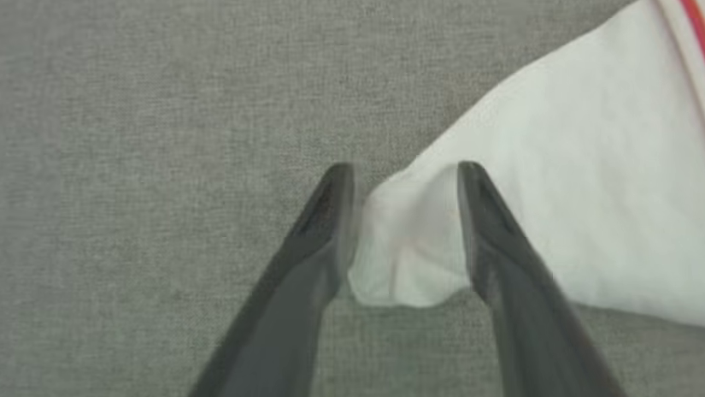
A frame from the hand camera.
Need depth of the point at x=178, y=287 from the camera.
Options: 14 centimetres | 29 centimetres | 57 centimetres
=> 14 centimetres
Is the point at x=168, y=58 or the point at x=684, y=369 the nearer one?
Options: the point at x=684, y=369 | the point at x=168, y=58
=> the point at x=684, y=369
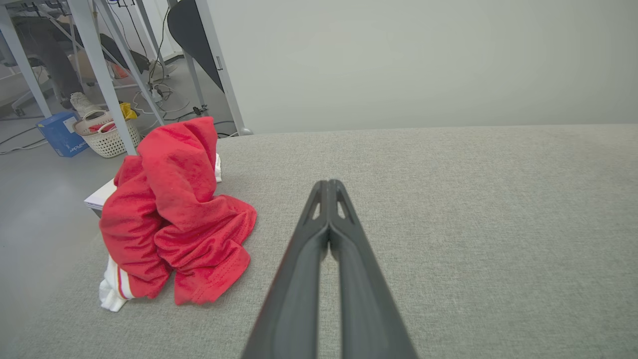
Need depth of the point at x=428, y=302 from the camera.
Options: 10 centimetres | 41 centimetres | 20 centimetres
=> 20 centimetres
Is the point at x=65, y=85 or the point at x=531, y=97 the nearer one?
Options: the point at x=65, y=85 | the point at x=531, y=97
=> the point at x=531, y=97
